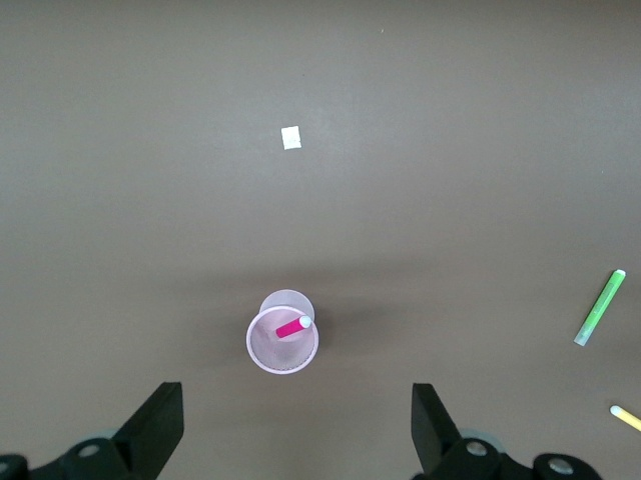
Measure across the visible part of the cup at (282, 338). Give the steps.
Real size ≈ 11.5 cm
Endpoints: (264, 369), (307, 298)
Size in pixels = sqrt((307 - 264)^2 + (369 - 298)^2) = 83 px
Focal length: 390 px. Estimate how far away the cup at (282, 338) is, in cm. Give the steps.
Depth = focal length * real size / size in pixels = 390 * 11.5 / 83 = 54.0 cm
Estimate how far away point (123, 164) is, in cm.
53.8
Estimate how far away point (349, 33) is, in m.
0.527
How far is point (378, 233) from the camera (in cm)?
56.8
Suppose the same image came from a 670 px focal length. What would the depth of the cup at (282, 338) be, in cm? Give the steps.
Depth = focal length * real size / size in pixels = 670 * 11.5 / 83 = 92.8 cm
